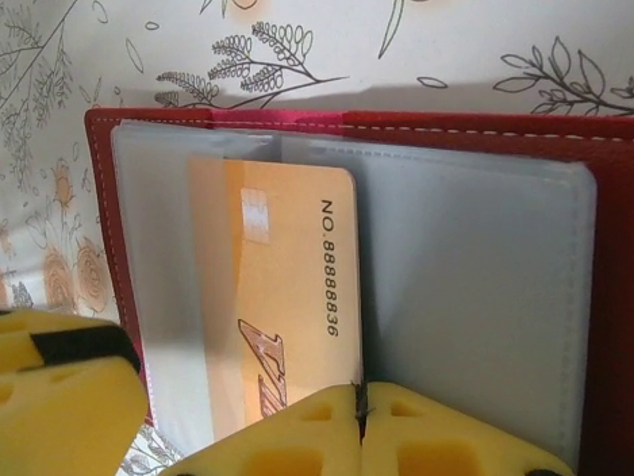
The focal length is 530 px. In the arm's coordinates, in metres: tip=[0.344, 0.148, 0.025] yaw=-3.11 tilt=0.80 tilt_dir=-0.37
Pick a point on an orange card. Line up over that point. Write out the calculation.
Orange card: pixel (276, 279)
Spot straight below the gripper: (405, 385)
Error right in the image ≈ -0.019 m
Error up in the image ≈ 0.022 m
Image right, in the arm's axes = (cos(yaw), sin(yaw)) = (cos(-3.11), sin(-3.11)) = (-1.000, -0.032)
Image up, in the arm's axes = (-sin(yaw), cos(yaw)) = (0.032, -1.000)
Move = error right × image right + error up × image up = -0.019 × (-1.000, -0.032) + 0.022 × (0.032, -1.000) = (0.020, -0.021) m
Goal = tip + move = (0.344, 0.148) + (0.020, -0.021) = (0.364, 0.127) m
Distance to move = √(0.020² + (-0.021)²) = 0.029 m
Lined up to begin with (within 0.02 m)? 0.029 ≥ 0.02, so no
